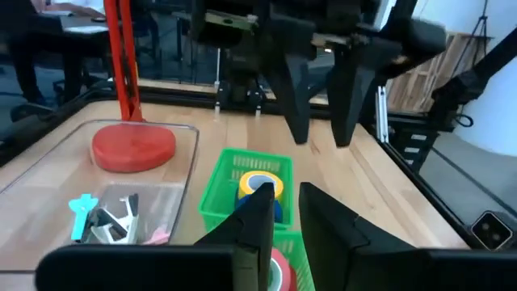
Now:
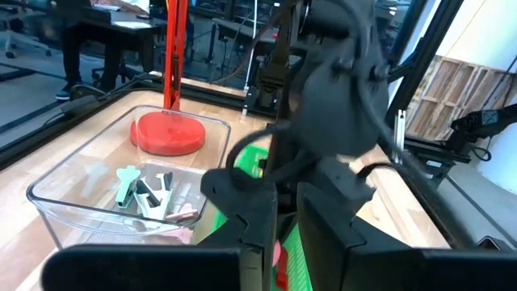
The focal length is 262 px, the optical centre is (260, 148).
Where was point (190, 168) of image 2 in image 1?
[161, 182]
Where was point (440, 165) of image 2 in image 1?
[425, 137]
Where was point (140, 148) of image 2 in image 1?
[100, 168]
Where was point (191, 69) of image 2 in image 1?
[161, 70]
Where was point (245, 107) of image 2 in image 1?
[217, 105]
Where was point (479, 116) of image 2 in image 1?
[458, 83]
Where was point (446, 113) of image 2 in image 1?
[420, 82]
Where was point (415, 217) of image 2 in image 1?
[410, 198]
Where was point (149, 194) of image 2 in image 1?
[113, 224]
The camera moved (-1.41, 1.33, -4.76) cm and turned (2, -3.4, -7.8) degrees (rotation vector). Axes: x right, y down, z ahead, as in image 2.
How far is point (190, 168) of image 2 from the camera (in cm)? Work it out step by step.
Same point in image 1: (161, 182)
Lens distortion: small
Corrected for the turn = (161, 182) rotated by (-2, 3.4, 7.8) degrees = (174, 178)
Shift in x = 174 - 190 = -16 px
Pixels from centre = 174 - 260 = -86 px
Depth = (focal length * move right - pixels from centre * move ahead) / shift = (262 * (-1.41) - (-86) * (-4.76)) / (-16) = (-369.42 - 409.36) / (-16) = -778.78 / (-16) = 48.7 cm
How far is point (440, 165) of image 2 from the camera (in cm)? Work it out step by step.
Same point in image 1: (425, 137)
Lens distortion: small
Corrected for the turn = (425, 137) rotated by (-2, 3.4, 7.8) degrees = (447, 170)
Shift in x = 447 - 440 = 7 px, too small to triangulate
Depth ~ 81.6 cm
